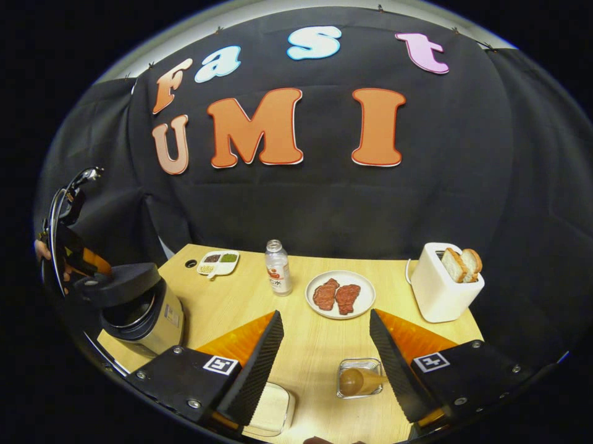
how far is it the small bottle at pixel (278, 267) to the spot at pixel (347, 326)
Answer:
about 9.6in
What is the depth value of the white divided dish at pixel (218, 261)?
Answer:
about 27.9in
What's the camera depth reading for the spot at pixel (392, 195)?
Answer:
about 23.0in
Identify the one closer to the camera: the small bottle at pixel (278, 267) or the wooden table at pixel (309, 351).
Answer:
the wooden table
